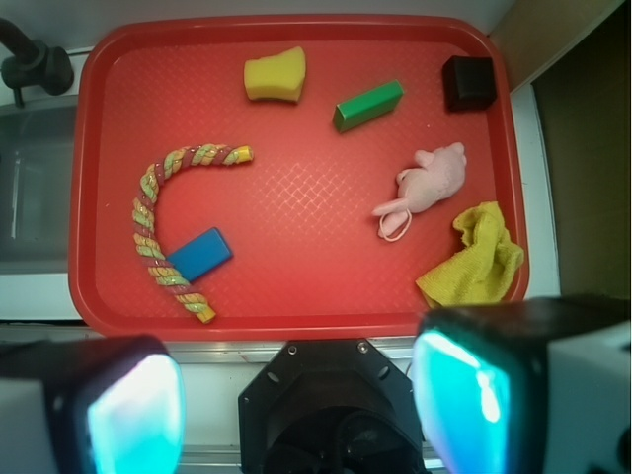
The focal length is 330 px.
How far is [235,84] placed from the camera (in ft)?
1.032

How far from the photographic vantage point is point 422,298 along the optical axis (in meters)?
0.298

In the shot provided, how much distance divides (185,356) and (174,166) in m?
0.177

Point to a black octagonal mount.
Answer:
(332, 399)

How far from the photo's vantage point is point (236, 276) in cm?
29.8

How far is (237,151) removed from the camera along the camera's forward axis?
299 mm

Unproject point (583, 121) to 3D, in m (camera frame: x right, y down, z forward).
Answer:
(0.254, -0.107, 0.267)

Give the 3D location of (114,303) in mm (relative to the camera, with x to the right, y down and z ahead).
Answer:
(-172, 57, 294)

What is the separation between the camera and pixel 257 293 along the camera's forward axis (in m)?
0.297

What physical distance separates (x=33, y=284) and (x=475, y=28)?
0.511 meters

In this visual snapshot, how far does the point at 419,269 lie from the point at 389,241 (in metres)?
0.039

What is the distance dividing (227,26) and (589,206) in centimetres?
37.4

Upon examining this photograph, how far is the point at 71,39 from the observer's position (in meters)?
0.308

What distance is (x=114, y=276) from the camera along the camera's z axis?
0.296 metres

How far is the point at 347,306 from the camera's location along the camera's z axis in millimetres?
297
